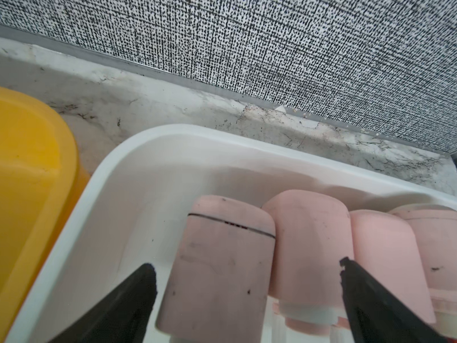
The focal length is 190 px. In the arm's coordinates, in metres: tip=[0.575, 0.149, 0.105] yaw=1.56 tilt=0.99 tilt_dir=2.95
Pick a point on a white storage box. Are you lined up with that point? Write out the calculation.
White storage box: pixel (193, 159)
Going straight down, the gripper lands at: (248, 275)
Offset right in the image ~ -0.037 m
Offset up in the image ~ 0.073 m
Image right, in the arm's axes = (cos(yaw), sin(yaw)) = (cos(1.56), sin(1.56)) = (0.011, 1.000)
Image up, in the arm's axes = (-sin(yaw), cos(yaw)) = (-1.000, 0.011)
Move = offset right * image right + offset up * image up = -0.037 * (0.011, 1.000) + 0.073 * (-1.000, 0.011) = (-0.073, -0.036) m
Goal = tip + move = (0.575, 0.149) + (-0.073, -0.036) = (0.502, 0.113) m
Length of the move = sqrt((-0.073)**2 + (-0.036)**2) = 0.081 m
Lined up (within 0.02 m)? 0.081 >= 0.02, so no
